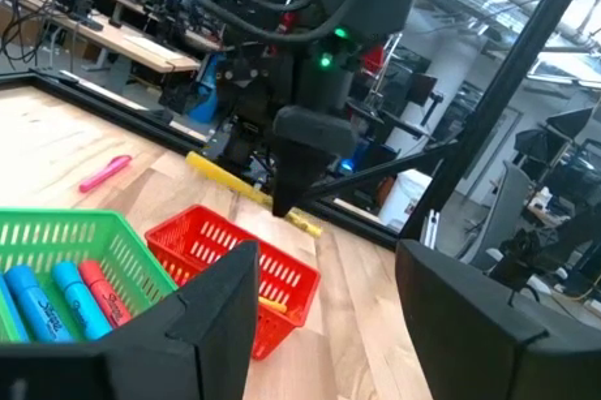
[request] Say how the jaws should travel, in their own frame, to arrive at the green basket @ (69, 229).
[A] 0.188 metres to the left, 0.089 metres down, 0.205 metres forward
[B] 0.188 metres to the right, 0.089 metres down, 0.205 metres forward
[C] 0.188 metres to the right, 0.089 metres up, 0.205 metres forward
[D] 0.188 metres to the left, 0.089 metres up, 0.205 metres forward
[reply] [A] 0.188 metres to the left, 0.089 metres down, 0.205 metres forward
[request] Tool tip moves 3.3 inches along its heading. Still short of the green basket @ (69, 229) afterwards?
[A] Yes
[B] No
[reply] [A] Yes
